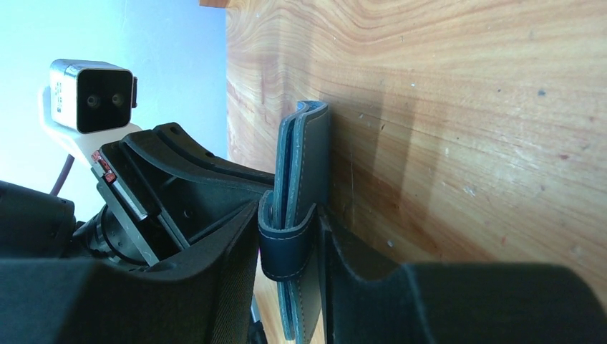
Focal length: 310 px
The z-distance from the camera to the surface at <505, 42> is 3 in.
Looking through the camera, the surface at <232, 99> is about 21 in away.
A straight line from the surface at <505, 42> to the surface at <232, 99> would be 20 in long.
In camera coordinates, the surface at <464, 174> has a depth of 3 in.
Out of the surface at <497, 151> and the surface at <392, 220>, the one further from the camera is the surface at <392, 220>.
